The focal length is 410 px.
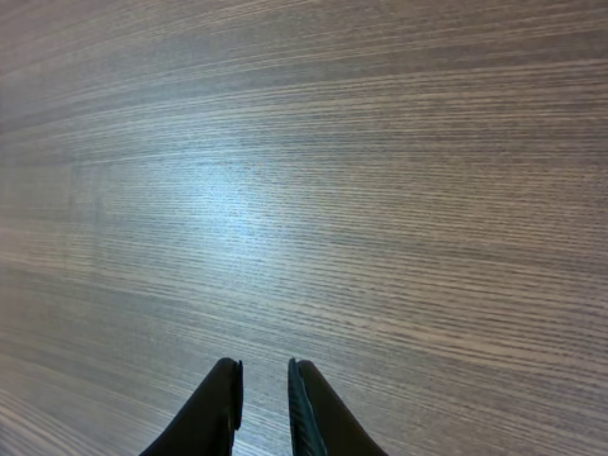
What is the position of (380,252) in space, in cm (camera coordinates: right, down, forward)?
(4.3, 1.4, 23.7)

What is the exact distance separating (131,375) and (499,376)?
249 mm

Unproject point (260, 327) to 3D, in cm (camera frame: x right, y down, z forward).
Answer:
(-2.8, 6.4, 26.2)

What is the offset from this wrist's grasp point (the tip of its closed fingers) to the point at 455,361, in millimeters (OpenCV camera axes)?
(86, 34, 123)

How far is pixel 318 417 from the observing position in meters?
0.065

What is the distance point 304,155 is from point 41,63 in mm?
317

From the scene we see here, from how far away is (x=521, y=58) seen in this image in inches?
8.60

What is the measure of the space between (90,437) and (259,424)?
0.160m

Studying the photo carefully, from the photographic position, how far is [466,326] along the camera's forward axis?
21.6 cm

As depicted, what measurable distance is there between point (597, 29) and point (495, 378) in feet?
0.569

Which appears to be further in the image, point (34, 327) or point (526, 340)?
point (34, 327)

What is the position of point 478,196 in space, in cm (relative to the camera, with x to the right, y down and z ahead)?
(8.9, -1.6, 22.1)

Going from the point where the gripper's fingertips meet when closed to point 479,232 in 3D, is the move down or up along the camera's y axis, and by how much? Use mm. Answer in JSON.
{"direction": "up", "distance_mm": 32}

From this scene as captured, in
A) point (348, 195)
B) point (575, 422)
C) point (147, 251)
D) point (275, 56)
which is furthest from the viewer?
point (147, 251)

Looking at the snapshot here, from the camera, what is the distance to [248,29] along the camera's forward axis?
0.288 meters

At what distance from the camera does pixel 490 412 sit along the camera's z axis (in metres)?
0.209

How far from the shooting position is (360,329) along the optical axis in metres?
0.237

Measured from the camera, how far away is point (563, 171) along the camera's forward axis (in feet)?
0.680

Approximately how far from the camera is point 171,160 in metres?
0.306

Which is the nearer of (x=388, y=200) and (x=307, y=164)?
(x=388, y=200)

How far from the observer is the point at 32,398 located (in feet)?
1.138

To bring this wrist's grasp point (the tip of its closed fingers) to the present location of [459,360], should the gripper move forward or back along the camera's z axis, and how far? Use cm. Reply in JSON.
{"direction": "forward", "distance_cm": 12.2}

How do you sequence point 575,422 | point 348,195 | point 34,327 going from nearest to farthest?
point 575,422, point 348,195, point 34,327

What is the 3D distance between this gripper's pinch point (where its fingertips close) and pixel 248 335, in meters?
0.176

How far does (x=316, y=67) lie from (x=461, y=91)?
0.090m

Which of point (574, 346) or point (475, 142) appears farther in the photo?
point (475, 142)

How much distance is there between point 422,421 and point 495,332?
2.35 inches
